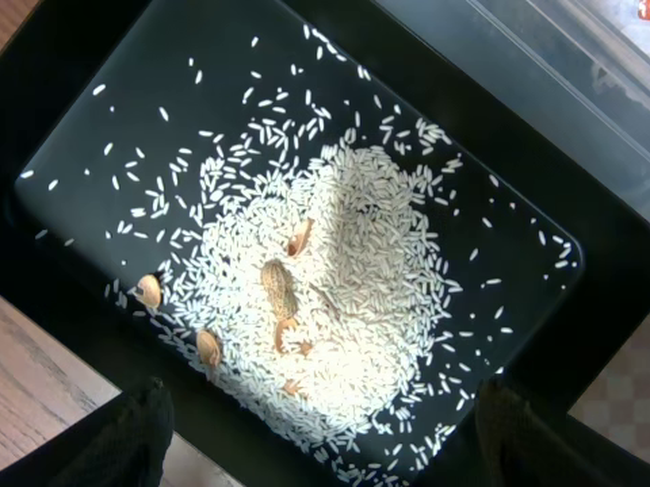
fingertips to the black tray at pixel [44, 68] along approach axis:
13.3 centimetres.
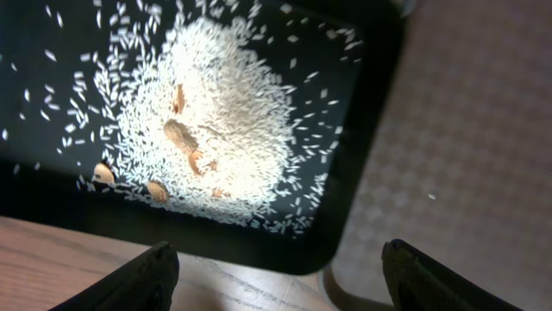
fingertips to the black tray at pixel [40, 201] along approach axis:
8.3 centimetres.
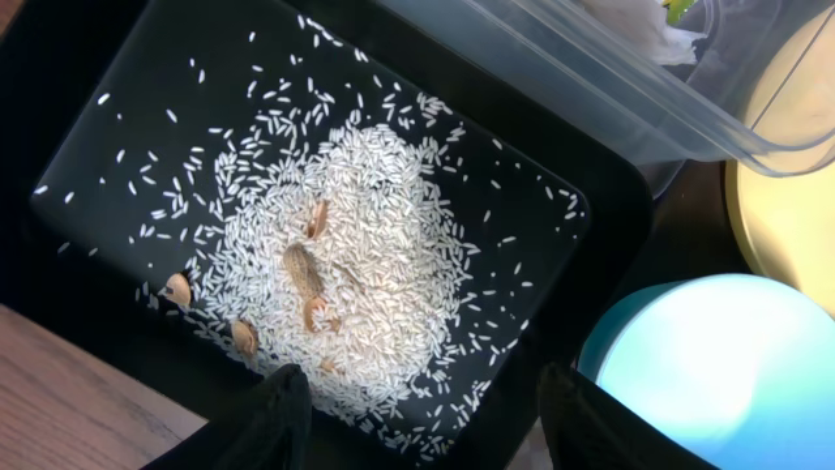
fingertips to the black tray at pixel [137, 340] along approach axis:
8.1 centimetres.
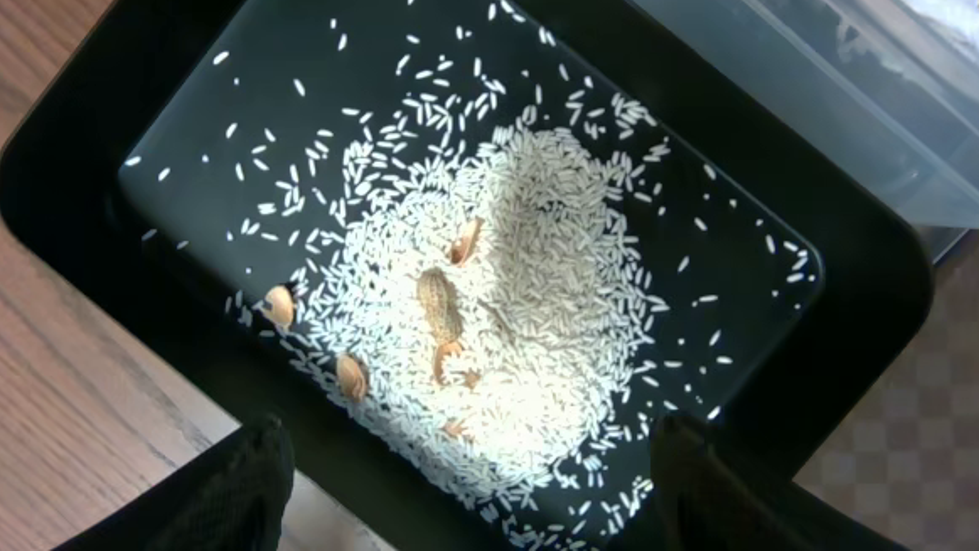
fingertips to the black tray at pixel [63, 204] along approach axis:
11.6 centimetres.
